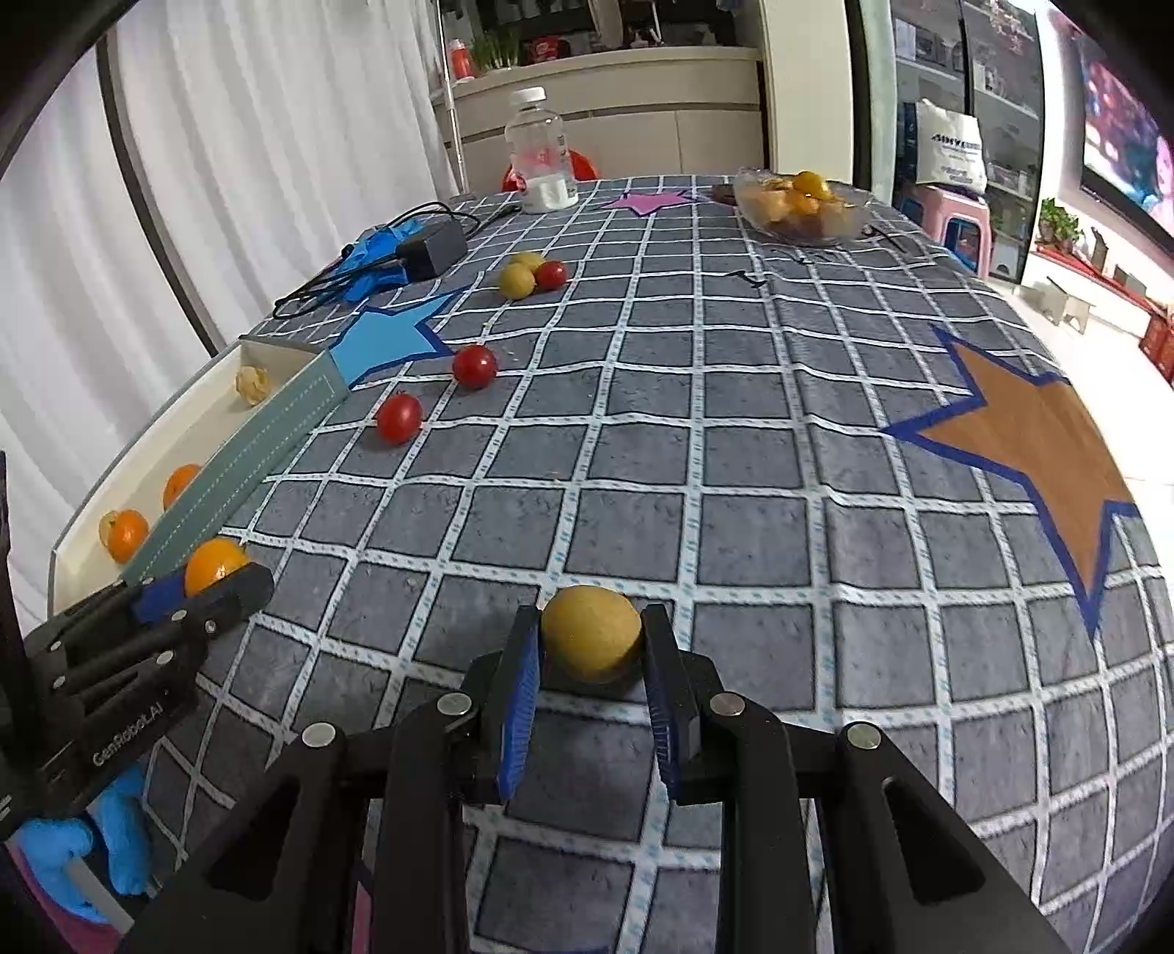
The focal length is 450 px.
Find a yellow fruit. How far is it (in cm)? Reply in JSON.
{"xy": [515, 282], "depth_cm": 27.8}
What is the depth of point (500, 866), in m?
0.09
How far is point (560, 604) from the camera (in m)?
0.11
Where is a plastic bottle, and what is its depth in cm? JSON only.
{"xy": [536, 137], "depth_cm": 38.2}
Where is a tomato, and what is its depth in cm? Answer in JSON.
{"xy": [397, 419], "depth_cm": 19.7}
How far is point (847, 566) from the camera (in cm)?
12.9
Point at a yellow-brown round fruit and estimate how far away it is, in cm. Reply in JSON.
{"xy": [588, 624], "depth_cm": 10.6}
